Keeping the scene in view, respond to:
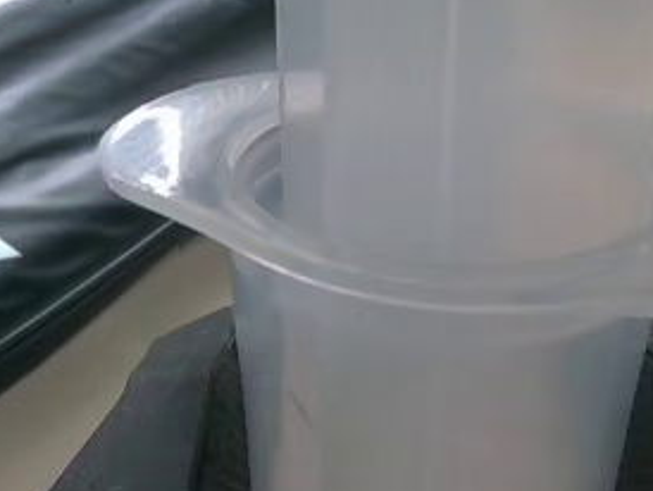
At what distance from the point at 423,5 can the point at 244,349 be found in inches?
1.34

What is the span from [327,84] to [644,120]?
25 millimetres

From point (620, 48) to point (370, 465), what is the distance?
3.9cm

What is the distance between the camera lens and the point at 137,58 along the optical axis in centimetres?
38.5

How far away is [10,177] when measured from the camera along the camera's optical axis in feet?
1.052

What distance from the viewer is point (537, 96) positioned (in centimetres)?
6.8

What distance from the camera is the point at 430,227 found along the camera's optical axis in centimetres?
7.1

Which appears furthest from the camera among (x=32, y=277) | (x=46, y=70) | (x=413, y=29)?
(x=46, y=70)

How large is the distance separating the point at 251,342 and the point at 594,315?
29 mm

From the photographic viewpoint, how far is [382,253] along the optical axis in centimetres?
7.2

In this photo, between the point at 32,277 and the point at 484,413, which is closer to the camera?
the point at 484,413

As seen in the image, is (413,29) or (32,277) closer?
(413,29)

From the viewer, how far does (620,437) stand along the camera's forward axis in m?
0.082

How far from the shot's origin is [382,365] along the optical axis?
73 mm

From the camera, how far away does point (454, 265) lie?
0.232 ft

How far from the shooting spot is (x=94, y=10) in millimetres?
405

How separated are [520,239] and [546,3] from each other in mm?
17

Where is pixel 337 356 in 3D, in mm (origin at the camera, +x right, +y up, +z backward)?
(1, -9, -75)

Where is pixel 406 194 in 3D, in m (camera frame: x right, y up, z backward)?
(0.006, 0.004, -0.071)

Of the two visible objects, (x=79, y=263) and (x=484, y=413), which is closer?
(x=484, y=413)

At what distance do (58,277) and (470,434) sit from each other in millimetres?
234

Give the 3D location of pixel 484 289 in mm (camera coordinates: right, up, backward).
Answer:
(12, -3, -70)

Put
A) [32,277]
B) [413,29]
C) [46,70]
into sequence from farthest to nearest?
1. [46,70]
2. [32,277]
3. [413,29]
